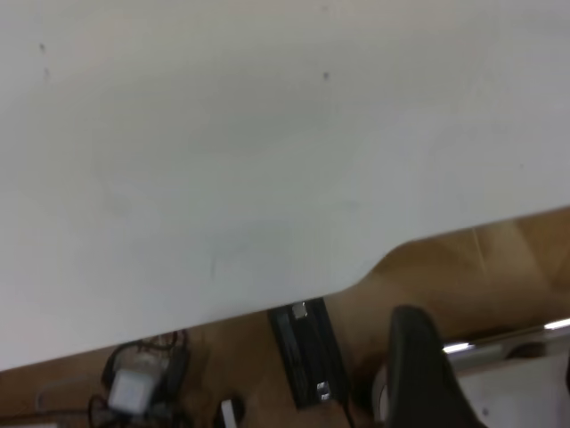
[request] i need the depth for the point at (4, 64)
[reply] 41.9 cm
[request] Seen from the camera, which is farther off, the point at (222, 380) or the point at (31, 103)?
[reply] the point at (222, 380)
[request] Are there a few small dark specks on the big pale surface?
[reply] Yes, a few small dark specks are scattered across it.
[request] Compared with the point at (434, 161), is the spot @ (308, 352) farther from the camera? Reply YES or NO.
[reply] YES
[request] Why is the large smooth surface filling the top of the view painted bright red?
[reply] It isn't red; it's whitish grey.
[request] Distance from the spot @ (308, 352) to the point at (125, 158)?
[reply] 90.8 cm
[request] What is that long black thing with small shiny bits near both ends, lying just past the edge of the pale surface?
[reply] I can't say for sure, but it looks like a slim black case or device with metallic bits near its ends.
